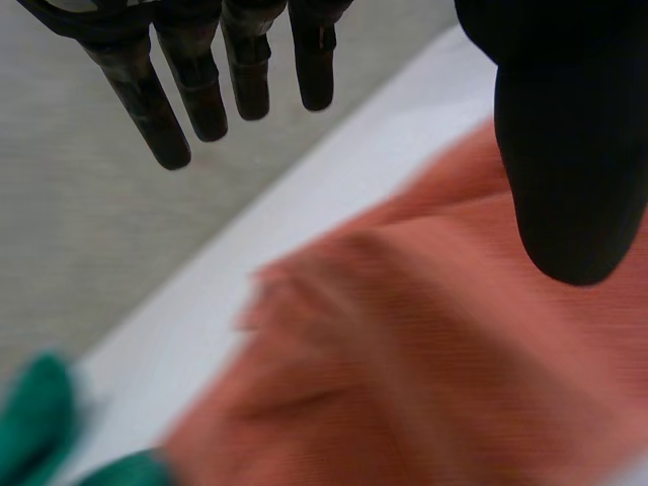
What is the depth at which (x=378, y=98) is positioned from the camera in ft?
2.300

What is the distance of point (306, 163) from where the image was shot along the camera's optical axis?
0.637 m

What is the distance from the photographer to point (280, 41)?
0.683 meters

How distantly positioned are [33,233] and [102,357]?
0.193 metres

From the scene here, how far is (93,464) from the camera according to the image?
0.302 m

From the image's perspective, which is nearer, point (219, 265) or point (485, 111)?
point (485, 111)

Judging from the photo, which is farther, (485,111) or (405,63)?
(405,63)

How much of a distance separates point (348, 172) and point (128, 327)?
353 millimetres

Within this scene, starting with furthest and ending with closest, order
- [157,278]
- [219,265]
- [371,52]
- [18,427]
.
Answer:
[371,52] > [157,278] > [219,265] > [18,427]

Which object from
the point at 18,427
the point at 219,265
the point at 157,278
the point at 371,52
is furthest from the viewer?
the point at 371,52

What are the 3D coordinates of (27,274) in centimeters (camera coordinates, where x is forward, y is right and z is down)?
(52.0, -39.3, 3.8)

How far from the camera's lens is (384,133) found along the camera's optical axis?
1.721 feet

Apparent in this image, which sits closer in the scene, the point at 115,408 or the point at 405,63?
the point at 115,408

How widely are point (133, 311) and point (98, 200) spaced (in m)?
0.164

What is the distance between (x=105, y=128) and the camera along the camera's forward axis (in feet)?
1.815

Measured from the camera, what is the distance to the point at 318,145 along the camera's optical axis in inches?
27.35

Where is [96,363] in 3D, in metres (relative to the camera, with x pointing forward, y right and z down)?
(0.481, -0.279, 0.144)

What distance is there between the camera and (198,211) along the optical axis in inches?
25.01

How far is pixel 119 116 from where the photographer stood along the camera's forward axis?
56.1 centimetres

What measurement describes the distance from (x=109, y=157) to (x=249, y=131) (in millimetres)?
219

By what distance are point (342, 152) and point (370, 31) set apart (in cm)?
36.9

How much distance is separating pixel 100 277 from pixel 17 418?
0.266 metres

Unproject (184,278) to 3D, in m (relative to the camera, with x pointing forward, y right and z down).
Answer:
(0.544, -0.192, 0.045)
